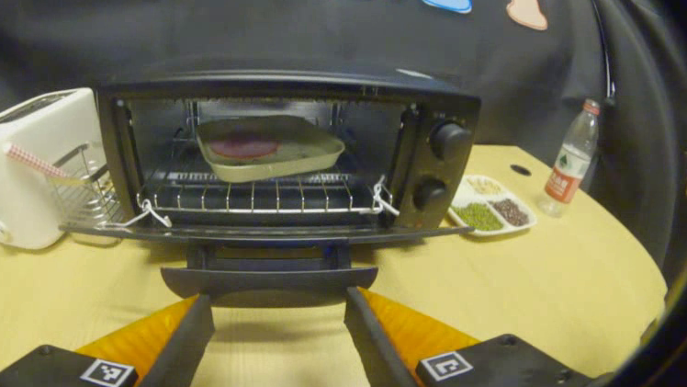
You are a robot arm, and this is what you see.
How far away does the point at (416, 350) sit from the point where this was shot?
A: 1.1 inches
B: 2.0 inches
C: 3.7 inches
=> C
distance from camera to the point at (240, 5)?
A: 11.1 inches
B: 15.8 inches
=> B
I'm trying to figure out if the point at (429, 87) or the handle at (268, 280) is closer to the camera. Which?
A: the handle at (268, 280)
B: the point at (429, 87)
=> A
